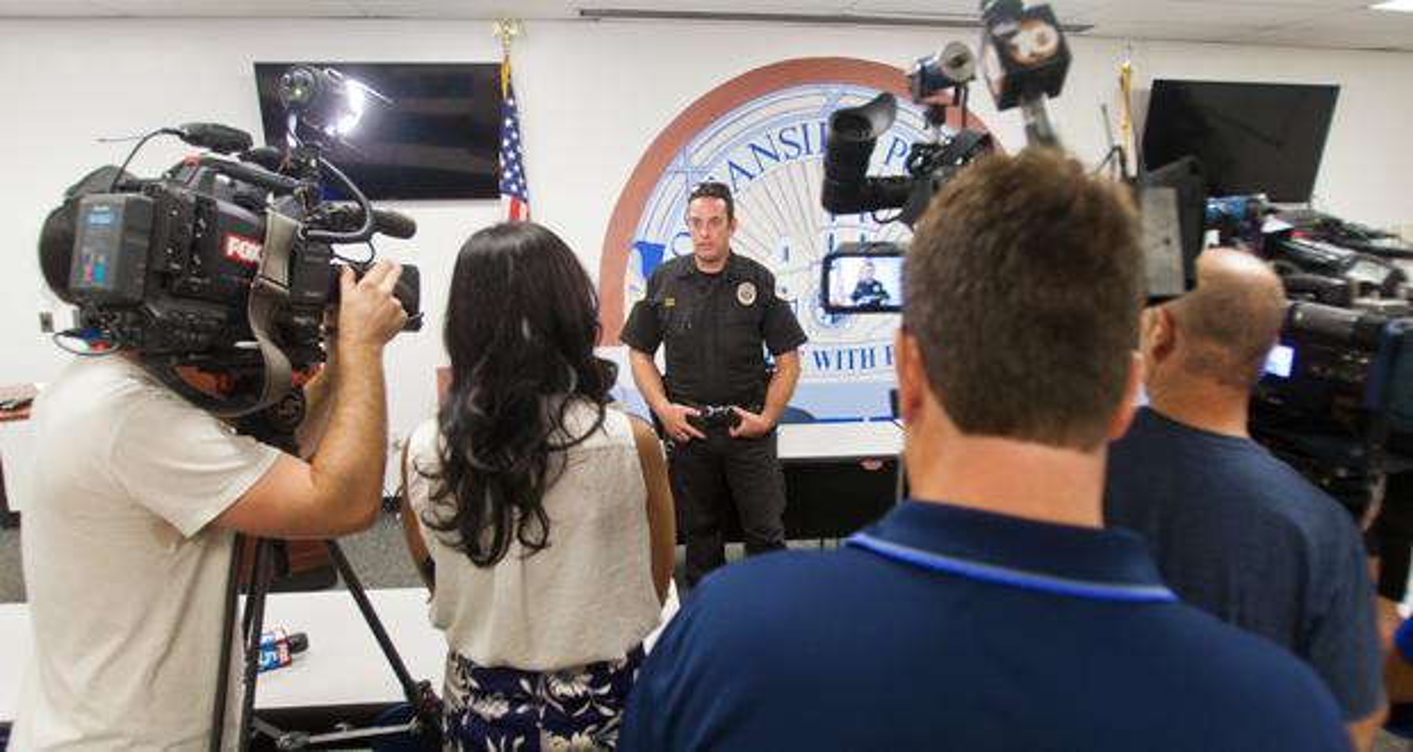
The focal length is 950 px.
[request] distance from the flat screen monitor at 409,128 to the circular police logo on wall at 773,213?
[reply] 171 cm
[request] Less than 250 cm from the camera: is that where the police officer at 716,383 is? Return a boolean.
[reply] False
[request] Check: the flat screen monitor at 409,128 nearer than 200 cm to camera? Return a boolean.
[reply] False
[request] Give me the depth of the video camera at 222,254.
[reply] 137 cm
[request] I'd like the distance from the camera to the circular police logo on wall at 773,213.
[reply] 460 cm
[request] Tell me the distance from the viewpoint to the surface at 1411,208.
[reply] 521 cm
[request] Find the real distance, not the image one, between the police officer at 716,383 and the camera microphone at 379,219.
[reply] 169 cm
[request] What's the z-distance of the camera microphone at 379,219 from the camera?
[reply] 167 cm
